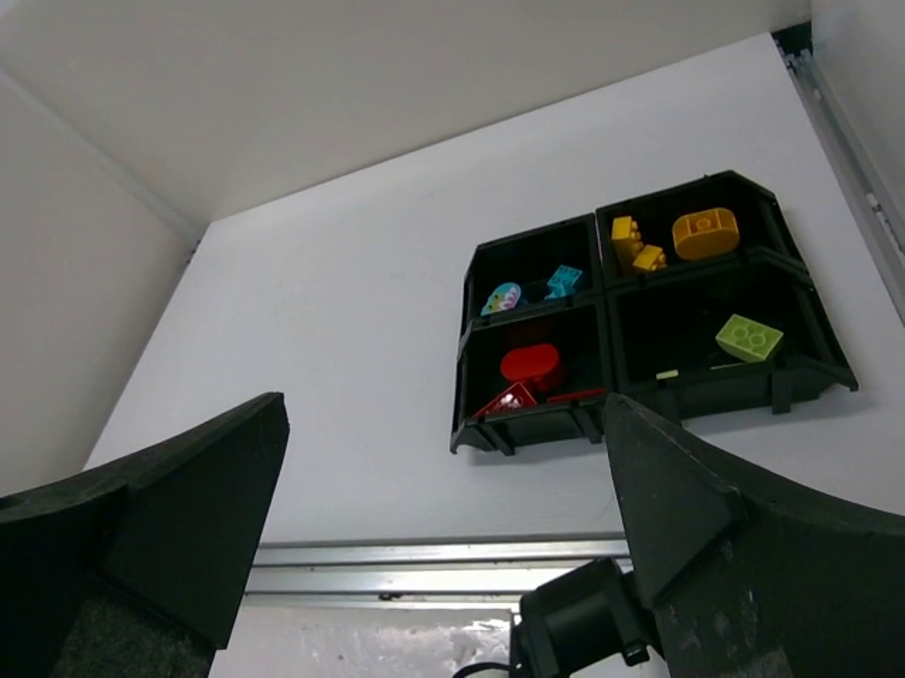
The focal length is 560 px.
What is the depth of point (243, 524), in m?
0.121
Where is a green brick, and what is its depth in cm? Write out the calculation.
Location: (743, 338)
Edge pixels: (721, 329), (773, 350)
Apparent span = sqrt((773 - 721)**2 + (350 - 329)**2) = 56 px
Physical span ~ 4.8 cm
Depth = focal length * physical span / apparent span = 560 * 4.8 / 56 = 48.0 cm
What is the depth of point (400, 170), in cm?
99.2
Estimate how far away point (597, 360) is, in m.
0.588
